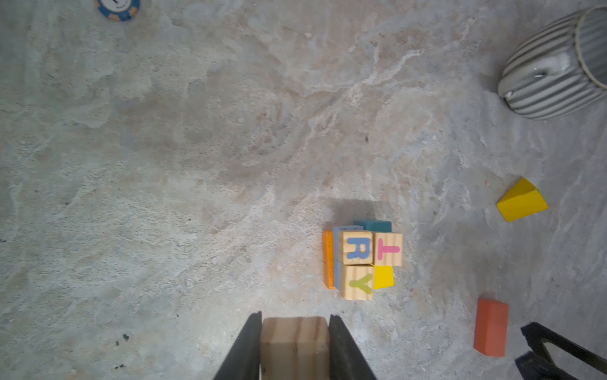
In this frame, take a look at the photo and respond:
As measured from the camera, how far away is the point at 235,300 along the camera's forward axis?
218 millimetres

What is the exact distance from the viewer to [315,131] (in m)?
0.25

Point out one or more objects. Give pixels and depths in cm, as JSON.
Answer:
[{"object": "plain wood cube", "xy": [295, 342], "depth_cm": 7.4}]

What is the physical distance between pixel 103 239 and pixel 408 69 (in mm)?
384

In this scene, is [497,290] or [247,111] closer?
[247,111]

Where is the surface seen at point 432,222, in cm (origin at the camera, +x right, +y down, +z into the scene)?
(16.3, 4.0, 27.6)

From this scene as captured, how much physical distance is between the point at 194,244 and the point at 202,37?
0.670 feet

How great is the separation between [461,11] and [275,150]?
0.31 m

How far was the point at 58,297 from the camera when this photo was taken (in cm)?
18.3

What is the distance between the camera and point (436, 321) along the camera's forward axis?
0.881 feet

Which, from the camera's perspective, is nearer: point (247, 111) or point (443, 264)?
point (247, 111)

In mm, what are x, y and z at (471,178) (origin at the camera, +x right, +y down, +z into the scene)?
(220, -12, 293)

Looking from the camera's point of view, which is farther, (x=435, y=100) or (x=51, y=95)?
(x=435, y=100)

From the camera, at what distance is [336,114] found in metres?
0.26

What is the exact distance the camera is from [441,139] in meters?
0.29

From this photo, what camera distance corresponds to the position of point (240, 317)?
218 millimetres

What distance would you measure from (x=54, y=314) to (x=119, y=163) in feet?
0.47

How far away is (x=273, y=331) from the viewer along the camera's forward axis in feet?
0.26
